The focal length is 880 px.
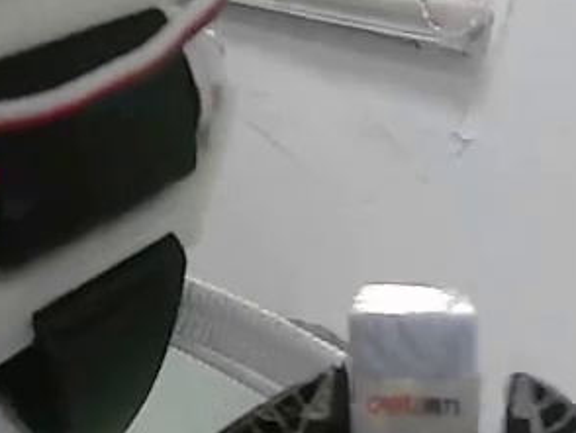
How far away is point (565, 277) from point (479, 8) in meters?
0.184

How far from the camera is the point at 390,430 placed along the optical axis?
0.120 metres

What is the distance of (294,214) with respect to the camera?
2.194 feet

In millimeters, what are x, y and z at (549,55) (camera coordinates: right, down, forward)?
(151, -94, 497)

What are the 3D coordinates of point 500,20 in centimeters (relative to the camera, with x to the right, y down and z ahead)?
(13.0, -12.1, 53.0)

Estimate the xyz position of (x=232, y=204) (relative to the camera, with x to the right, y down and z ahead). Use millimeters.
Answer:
(-45, -10, 735)

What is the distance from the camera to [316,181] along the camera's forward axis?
2.139 feet

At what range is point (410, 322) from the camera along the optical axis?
11.9cm

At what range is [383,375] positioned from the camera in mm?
120

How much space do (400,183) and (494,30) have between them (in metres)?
0.118

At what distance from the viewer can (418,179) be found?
0.570 metres

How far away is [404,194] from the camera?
0.579 m

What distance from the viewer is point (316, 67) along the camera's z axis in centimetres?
66.6

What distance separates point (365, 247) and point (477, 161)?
0.110 metres

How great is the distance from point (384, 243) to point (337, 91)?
12.6cm

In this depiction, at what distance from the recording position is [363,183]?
0.612m
